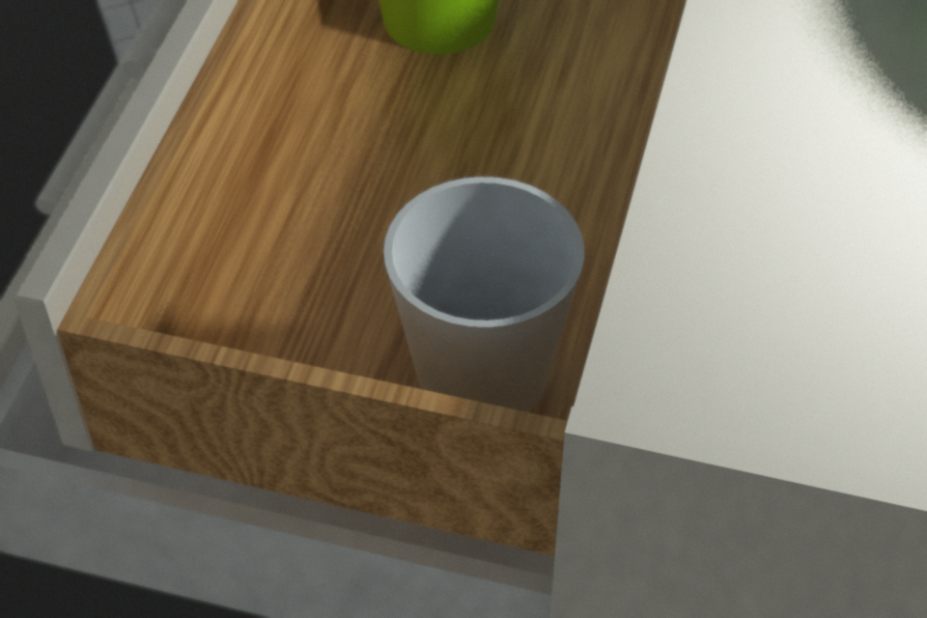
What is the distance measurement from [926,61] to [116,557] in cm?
39.2

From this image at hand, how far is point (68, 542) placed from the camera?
695 millimetres

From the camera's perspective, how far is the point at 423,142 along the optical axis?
0.732 m

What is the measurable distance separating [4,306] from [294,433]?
18.1 cm

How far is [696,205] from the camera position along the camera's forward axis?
56.8 centimetres

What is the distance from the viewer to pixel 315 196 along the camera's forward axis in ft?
2.333

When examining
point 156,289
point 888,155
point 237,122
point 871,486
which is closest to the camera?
point 871,486

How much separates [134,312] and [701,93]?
0.758 feet

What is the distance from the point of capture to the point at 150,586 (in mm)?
707

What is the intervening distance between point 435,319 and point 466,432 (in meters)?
0.044

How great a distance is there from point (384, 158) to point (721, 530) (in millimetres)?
273

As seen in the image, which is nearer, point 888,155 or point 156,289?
point 888,155

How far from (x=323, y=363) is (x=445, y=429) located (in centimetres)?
11.2

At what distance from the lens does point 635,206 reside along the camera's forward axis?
1.864 ft

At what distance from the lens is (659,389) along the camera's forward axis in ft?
1.696

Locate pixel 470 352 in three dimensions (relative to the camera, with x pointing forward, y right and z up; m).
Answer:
(0.581, 0.003, -0.016)

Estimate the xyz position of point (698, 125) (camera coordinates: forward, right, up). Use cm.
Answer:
(59.4, 8.7, 6.8)

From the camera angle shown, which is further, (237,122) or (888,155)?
(237,122)

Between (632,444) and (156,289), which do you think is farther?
(156,289)

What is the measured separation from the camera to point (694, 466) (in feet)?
1.645

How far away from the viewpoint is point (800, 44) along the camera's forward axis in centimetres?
62.2

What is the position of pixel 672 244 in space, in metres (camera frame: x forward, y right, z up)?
(0.557, 0.072, 0.022)

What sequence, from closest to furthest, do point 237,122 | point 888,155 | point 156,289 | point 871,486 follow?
point 871,486
point 888,155
point 156,289
point 237,122
